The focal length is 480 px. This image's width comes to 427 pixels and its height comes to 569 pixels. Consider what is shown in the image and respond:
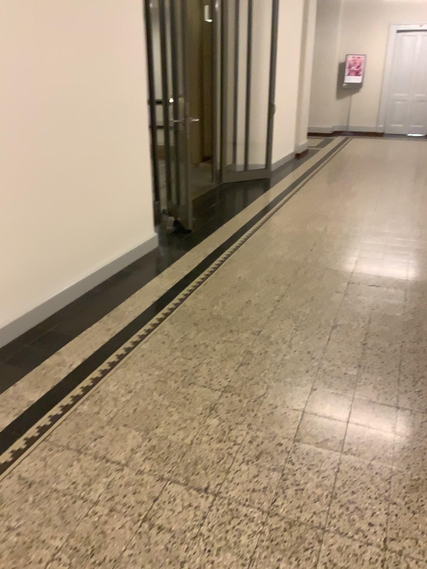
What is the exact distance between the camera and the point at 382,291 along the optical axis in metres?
3.43

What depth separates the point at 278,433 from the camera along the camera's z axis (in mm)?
2084

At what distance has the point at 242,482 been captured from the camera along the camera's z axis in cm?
183

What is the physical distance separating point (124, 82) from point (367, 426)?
9.37ft

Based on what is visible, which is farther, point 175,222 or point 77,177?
point 175,222

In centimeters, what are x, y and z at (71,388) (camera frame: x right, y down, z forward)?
(-71, 55, 237)

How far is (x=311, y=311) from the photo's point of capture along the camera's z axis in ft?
10.4

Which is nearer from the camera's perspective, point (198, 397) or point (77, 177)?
point (198, 397)

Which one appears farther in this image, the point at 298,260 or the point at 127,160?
the point at 298,260

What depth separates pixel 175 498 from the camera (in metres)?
1.76

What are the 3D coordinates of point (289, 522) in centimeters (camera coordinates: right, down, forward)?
(27, 86, 167)

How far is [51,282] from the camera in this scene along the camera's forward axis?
10.2 ft

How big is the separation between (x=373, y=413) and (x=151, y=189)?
109 inches

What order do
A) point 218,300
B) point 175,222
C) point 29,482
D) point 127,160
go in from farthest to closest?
point 175,222, point 127,160, point 218,300, point 29,482

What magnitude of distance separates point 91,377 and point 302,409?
1081mm

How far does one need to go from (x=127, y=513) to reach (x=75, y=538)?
185mm

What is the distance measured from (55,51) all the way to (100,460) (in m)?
2.31

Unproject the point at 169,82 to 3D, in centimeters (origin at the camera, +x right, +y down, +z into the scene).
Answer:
(-37, -168, 407)

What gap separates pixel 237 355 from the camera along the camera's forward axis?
2.66 metres

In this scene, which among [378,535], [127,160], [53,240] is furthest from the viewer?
[127,160]

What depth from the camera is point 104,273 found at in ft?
12.0

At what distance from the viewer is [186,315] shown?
3.12 meters

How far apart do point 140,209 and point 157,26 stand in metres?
1.45
